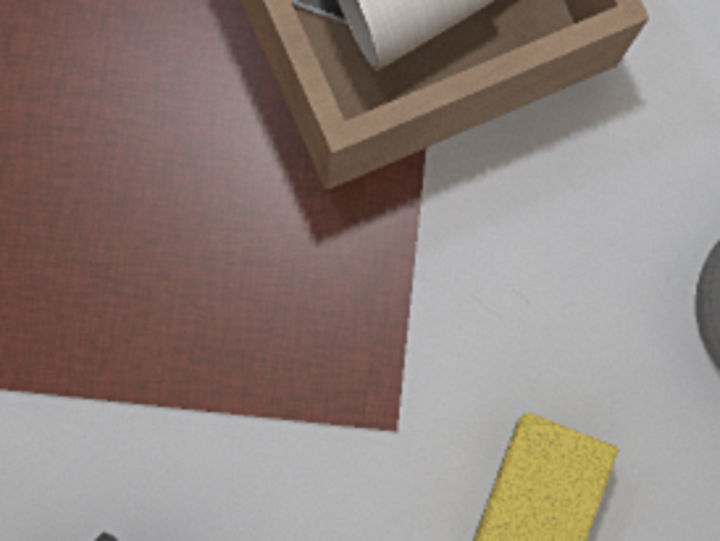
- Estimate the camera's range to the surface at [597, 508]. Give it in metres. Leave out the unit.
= 1.32
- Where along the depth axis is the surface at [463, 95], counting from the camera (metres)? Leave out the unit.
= 1.26
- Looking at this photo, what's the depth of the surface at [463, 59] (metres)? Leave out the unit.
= 1.39
